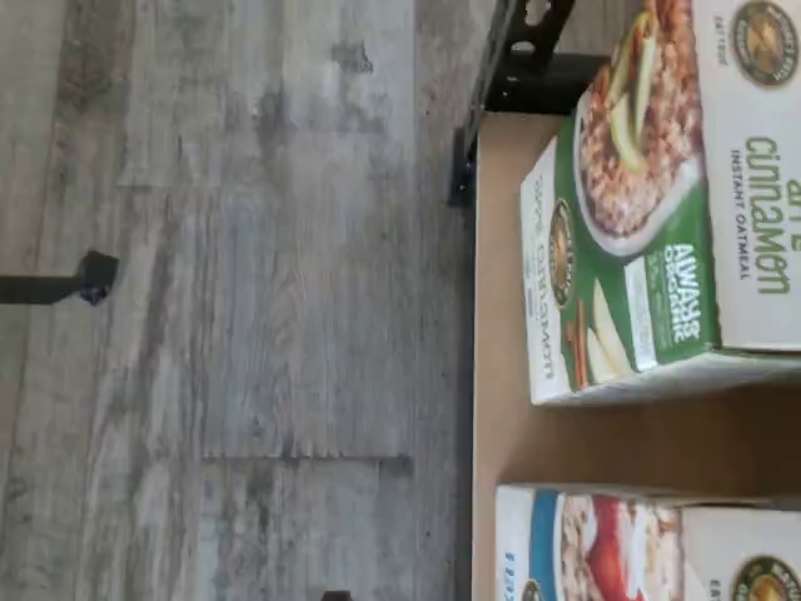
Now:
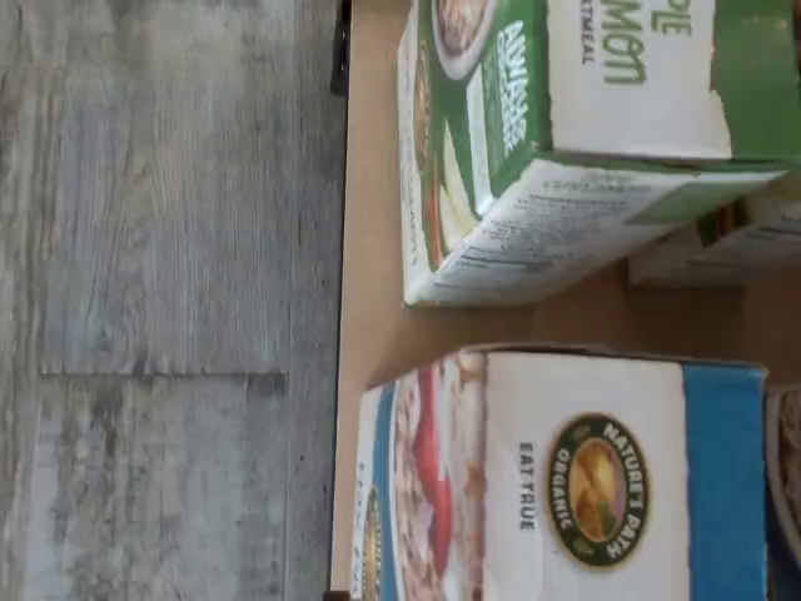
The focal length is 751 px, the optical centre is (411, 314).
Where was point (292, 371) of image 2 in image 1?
[417, 454]
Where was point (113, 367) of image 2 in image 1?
[264, 451]
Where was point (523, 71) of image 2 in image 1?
[694, 284]
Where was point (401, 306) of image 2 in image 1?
[527, 404]
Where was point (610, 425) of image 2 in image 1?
[776, 564]
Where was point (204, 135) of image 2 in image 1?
[338, 245]
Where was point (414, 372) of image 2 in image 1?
[586, 496]
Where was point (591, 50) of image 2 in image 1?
[747, 269]
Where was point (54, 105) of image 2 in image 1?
[211, 222]
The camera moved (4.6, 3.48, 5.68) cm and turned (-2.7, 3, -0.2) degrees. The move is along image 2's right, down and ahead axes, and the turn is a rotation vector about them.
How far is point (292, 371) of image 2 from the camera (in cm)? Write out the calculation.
Match in image 1: (417, 454)
Lens distortion: small
Without the rotation = (417, 454) rotated by (2.7, -3, 0.2) degrees = (377, 418)
Shift in x = 377 − 292 = 85 px
Pixels from centre = 377 − 411 = -34 px
Depth = (focal length × move right − pixels from centre × move ahead) / shift = (751 × 4.6 − (-34) × 5.68) / 85 = (3454.6 − (-193.12)) / 85 = 3647.72 / 85 = 42.9 cm
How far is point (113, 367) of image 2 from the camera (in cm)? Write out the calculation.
Match in image 1: (264, 451)
Lens distortion: small
Without the rotation = (264, 451) rotated by (2.7, -3, 0.2) degrees = (224, 416)
Shift in x = 224 − 113 = 111 px
Pixels from centre = 224 − 411 = -187 px
Depth = (focal length × move right − pixels from centre × move ahead) / shift = (751 × 4.6 − (-187) × 5.68) / 111 = (3454.6 − (-1062.16)) / 111 = 4516.76 / 111 = 40.7 cm
